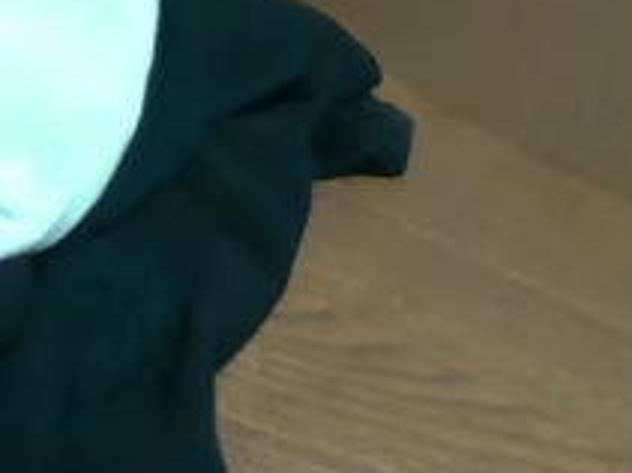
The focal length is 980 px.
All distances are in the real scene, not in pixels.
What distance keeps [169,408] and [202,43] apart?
0.706 ft

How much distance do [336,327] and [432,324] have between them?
1.92 inches

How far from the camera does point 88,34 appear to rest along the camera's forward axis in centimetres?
43.4

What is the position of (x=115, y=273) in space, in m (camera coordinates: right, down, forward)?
(-0.065, 0.012, 0.341)

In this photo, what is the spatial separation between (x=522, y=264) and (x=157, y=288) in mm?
211

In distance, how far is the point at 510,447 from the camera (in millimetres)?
374

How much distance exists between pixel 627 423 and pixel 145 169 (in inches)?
9.01

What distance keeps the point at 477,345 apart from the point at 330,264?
0.239ft

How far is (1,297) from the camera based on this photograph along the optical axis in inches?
11.54

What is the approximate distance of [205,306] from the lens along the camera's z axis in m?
0.357

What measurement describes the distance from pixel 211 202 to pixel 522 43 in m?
0.253

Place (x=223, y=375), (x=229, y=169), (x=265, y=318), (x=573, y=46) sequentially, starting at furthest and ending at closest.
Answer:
(x=573, y=46)
(x=229, y=169)
(x=265, y=318)
(x=223, y=375)

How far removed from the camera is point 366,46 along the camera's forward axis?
0.604m

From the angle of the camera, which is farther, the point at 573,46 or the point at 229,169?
the point at 573,46

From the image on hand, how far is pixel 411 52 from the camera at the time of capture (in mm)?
596

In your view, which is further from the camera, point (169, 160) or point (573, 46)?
point (573, 46)

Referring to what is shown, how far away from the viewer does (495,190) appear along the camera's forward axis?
546 mm

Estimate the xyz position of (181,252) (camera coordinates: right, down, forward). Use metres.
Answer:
(-0.048, 0.006, 0.373)

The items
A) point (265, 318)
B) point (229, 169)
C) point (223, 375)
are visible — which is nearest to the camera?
point (223, 375)

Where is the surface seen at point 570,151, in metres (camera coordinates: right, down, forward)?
(0.161, -0.054, 0.600)

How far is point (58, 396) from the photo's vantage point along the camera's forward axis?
27.9cm

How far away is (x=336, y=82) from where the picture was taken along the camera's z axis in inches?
20.33

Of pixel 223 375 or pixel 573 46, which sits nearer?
pixel 223 375
